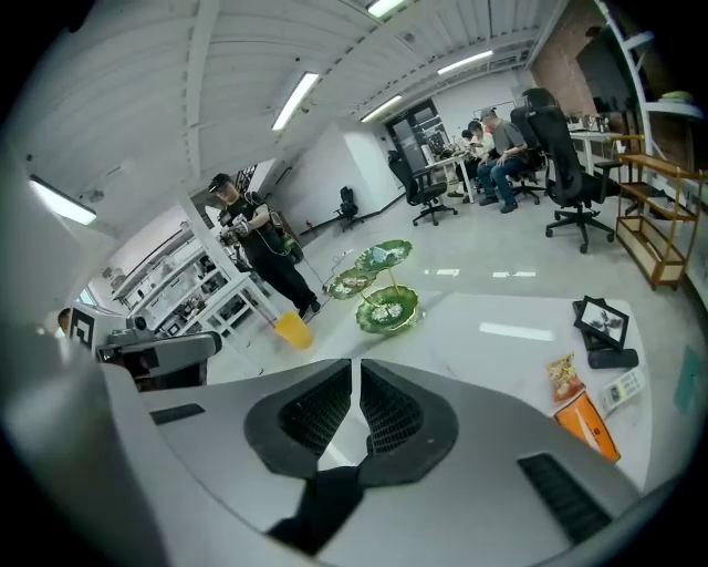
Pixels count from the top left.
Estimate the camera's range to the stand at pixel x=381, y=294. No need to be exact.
0.71 m
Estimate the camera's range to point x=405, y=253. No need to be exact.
0.42 m
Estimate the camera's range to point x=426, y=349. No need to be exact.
0.44 m
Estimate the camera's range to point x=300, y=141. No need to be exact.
3.53 m
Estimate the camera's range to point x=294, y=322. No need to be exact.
1.30 m
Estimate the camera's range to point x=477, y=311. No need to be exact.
0.44 m
